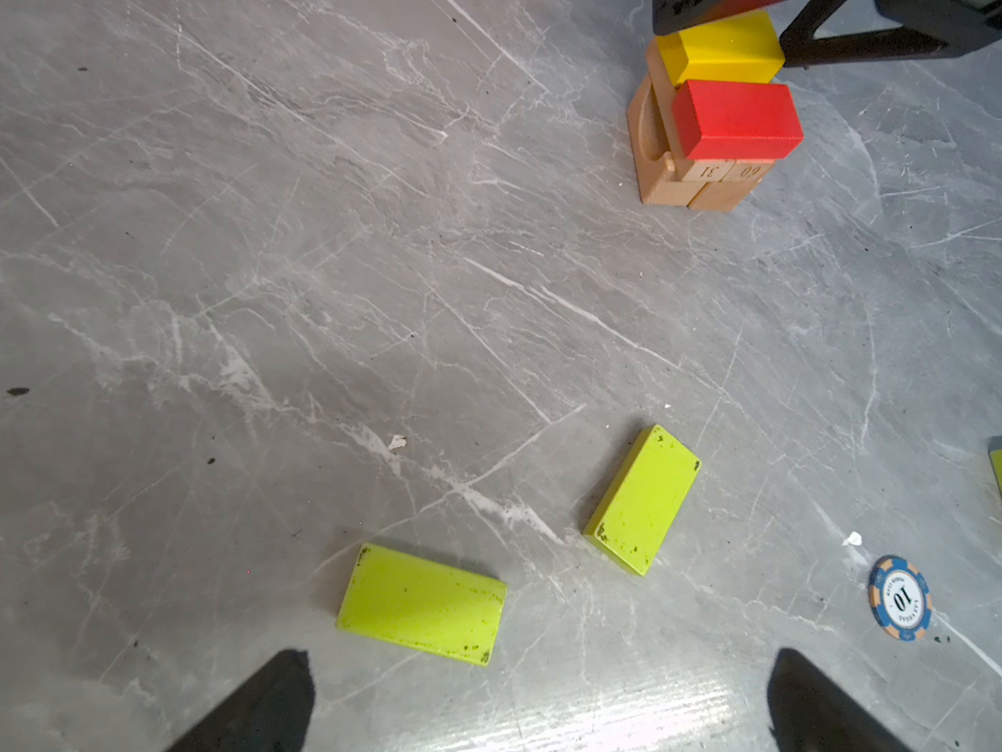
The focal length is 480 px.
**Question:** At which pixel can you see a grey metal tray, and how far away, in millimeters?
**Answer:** Not found

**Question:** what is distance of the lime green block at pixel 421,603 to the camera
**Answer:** 186 mm

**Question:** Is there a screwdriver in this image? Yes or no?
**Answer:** No

